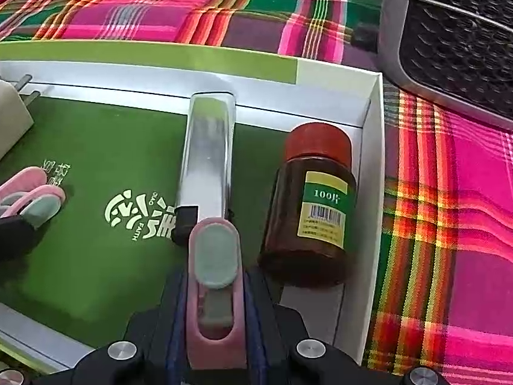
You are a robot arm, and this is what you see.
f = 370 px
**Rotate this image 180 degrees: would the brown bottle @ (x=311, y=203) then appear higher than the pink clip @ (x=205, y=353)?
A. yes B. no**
B. no

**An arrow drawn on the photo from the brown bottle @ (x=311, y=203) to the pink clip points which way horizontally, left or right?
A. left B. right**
A. left

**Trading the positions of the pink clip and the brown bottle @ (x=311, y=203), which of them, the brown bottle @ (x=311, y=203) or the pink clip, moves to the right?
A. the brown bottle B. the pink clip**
B. the pink clip

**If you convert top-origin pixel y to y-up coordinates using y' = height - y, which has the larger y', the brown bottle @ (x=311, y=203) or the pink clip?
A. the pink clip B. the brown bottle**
B. the brown bottle

